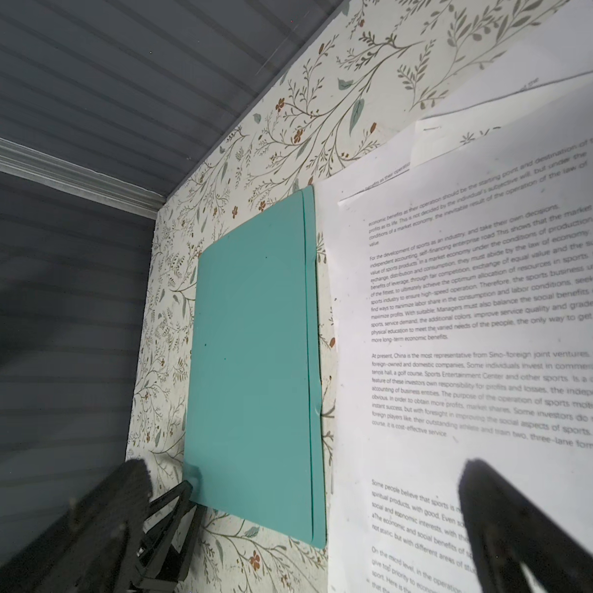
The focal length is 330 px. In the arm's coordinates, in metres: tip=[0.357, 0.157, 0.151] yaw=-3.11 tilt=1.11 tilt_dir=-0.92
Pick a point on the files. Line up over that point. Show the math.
Files: pixel (516, 307)
Going straight down, the gripper lands at: (494, 448)
Gap right in the image: about 0.026 m
Gap up in the image: about 0.068 m
Image right, in the arm's axes = (cos(yaw), sin(yaw)) = (cos(-3.11), sin(-3.11)) = (-1.000, -0.032)
Image up, in the arm's axes = (-sin(yaw), cos(yaw)) = (0.032, -1.000)
Move = gap right * image right + gap up * image up = 0.026 * (-1.000, -0.032) + 0.068 * (0.032, -1.000) = (-0.024, -0.069) m
New position = tip + move = (0.357, 0.157) + (-0.024, -0.069) = (0.333, 0.088) m
Length of the move = sqrt((-0.024)^2 + (-0.069)^2) = 0.073 m
Lined up before the move (within 0.02 m)? 0.073 >= 0.02, so no
